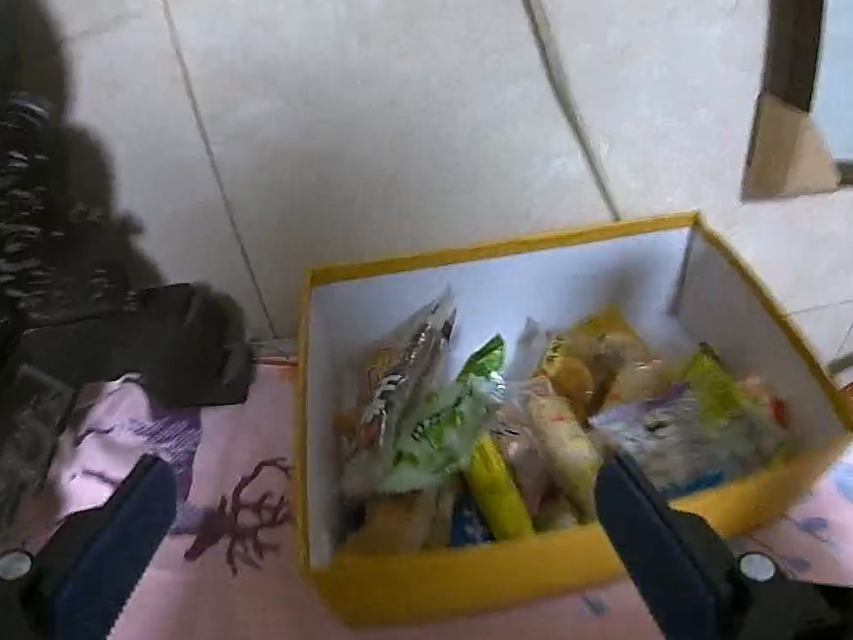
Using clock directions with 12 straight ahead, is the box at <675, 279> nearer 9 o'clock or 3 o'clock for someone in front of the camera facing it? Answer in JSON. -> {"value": "9 o'clock"}
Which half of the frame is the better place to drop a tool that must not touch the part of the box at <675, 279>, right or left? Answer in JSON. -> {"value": "left"}
